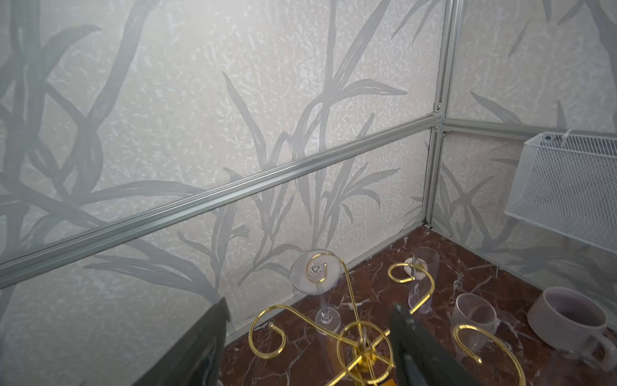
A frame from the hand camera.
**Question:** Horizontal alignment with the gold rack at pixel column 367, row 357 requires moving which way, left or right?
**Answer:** Right

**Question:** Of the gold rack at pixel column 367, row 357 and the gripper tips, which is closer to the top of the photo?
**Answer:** The gripper tips

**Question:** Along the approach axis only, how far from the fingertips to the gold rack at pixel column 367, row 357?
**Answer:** Approx. 6.3 centimeters

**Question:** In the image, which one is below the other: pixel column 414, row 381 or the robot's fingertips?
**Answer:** Pixel column 414, row 381

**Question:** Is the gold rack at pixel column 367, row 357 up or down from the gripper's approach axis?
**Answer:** Down

